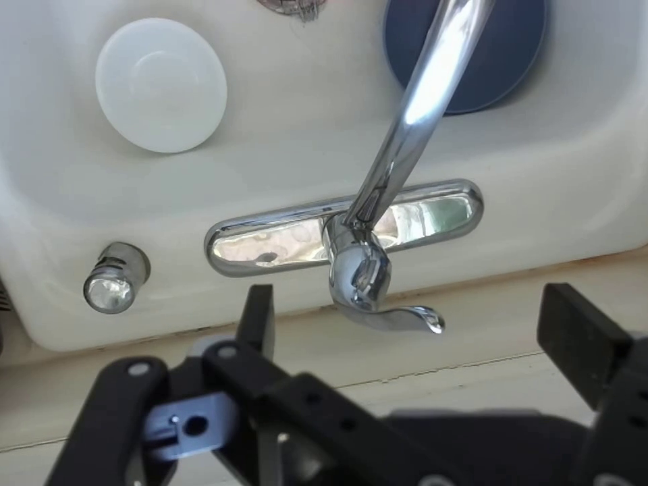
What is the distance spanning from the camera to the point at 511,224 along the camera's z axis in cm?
46.4

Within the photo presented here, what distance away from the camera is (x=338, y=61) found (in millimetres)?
574

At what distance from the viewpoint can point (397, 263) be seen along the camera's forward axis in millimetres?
467

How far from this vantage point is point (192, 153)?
554mm

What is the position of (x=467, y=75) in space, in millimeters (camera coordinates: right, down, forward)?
(157, -184, 547)

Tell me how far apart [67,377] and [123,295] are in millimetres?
122

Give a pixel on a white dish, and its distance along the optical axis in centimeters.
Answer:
(163, 85), 53.4 centimeters

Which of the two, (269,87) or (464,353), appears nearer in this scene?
(464,353)

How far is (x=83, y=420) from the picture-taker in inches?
3.58

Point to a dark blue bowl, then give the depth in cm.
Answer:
(501, 61), 53.5 cm

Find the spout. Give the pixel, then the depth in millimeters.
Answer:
(417, 112), 302 millimeters

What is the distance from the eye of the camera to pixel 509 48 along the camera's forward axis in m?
0.530

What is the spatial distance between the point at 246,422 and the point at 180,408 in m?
0.017

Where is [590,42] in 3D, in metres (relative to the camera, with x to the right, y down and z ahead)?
(0.248, -0.186, 0.467)

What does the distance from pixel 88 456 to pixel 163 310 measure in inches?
15.57

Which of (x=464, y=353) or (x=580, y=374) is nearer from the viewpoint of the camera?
(x=580, y=374)

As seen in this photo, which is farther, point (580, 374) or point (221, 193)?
point (221, 193)

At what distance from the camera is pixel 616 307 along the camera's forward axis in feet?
1.479

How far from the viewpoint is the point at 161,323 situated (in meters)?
0.466

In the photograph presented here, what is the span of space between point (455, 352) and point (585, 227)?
0.177 meters
